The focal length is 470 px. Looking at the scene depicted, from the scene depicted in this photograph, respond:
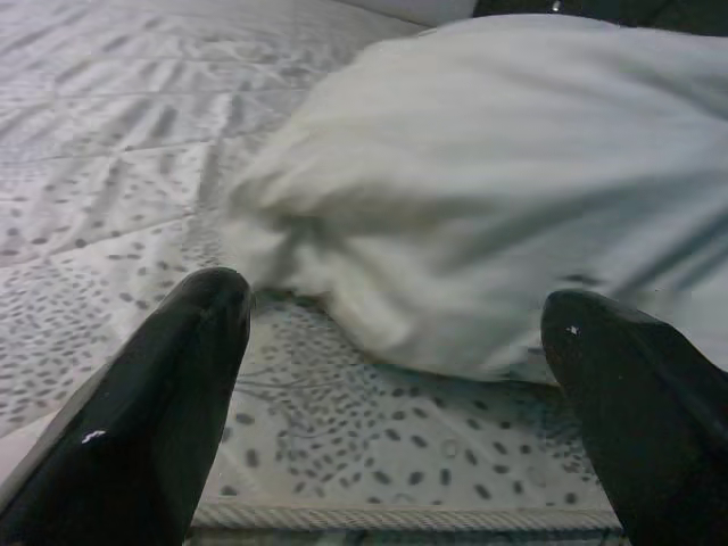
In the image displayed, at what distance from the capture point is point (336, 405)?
0.796 feet

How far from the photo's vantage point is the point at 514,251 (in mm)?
205

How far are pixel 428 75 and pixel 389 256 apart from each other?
0.097 meters

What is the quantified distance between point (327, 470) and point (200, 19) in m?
0.760

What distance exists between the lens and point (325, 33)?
913 millimetres

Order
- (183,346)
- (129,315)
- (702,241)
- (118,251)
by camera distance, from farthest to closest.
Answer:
1. (118,251)
2. (129,315)
3. (702,241)
4. (183,346)

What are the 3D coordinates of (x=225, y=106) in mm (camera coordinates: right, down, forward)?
(-155, -182, 501)

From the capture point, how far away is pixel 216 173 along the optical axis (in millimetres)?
388

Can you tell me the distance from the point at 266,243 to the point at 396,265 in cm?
8.8

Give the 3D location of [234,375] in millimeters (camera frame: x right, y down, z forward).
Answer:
(-27, 20, 93)

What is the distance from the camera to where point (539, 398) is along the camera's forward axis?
0.954ft

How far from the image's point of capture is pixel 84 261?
0.271 meters

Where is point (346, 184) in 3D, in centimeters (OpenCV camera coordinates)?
(-1.1, -4.5, 23.4)

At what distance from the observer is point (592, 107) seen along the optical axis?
20.6 centimetres

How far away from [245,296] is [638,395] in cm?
7.3

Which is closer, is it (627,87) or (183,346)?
(183,346)

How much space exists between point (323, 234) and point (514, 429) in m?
0.155

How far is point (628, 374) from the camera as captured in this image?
0.073 meters

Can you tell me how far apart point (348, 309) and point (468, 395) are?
0.300ft

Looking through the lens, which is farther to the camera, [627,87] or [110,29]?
[110,29]

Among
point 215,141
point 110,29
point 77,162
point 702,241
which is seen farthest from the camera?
point 110,29

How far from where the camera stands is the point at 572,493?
244mm

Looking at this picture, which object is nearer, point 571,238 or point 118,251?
point 571,238
